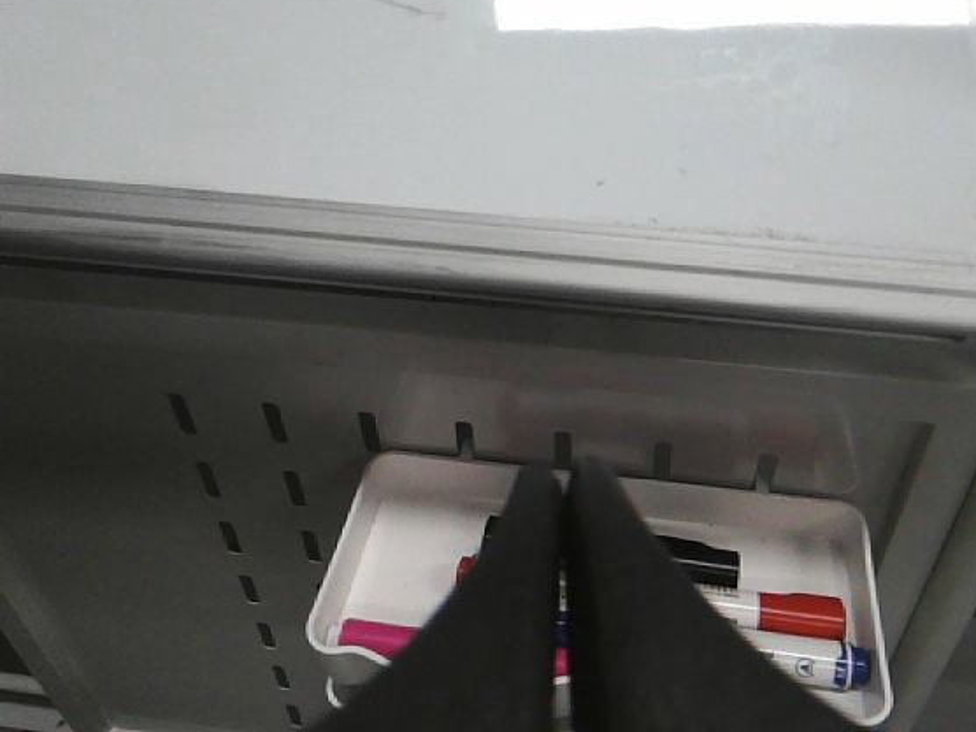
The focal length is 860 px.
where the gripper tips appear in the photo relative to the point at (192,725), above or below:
above
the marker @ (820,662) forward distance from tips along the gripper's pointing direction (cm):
14
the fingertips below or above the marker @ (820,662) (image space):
above
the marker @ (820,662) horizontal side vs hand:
right
